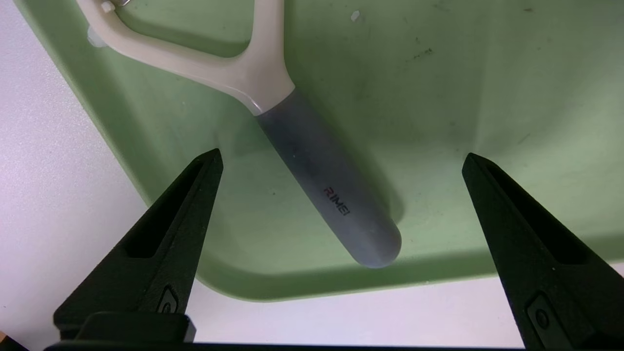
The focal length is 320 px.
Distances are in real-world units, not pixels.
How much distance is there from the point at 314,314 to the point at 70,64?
0.544 feet

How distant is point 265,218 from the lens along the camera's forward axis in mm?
144

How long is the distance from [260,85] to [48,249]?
143mm

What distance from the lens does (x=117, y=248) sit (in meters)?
0.074

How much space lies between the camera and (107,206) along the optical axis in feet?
0.462

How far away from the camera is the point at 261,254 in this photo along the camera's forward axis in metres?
0.157

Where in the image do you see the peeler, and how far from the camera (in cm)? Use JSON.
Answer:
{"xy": [312, 161], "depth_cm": 11.0}

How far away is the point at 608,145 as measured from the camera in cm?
12.2

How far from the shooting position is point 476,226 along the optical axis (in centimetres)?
14.6

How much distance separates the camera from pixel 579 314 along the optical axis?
61 millimetres

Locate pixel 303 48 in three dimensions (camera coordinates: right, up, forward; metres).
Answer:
(-0.004, 0.042, 0.103)

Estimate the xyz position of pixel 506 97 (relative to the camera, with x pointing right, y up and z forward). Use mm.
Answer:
(68, 29, 111)

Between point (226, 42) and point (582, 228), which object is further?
point (582, 228)

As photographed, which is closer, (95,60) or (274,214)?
(95,60)

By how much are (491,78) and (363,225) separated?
69mm

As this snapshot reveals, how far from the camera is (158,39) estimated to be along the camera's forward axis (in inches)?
3.96

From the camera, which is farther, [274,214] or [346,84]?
[274,214]

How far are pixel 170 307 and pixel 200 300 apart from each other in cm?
11.5
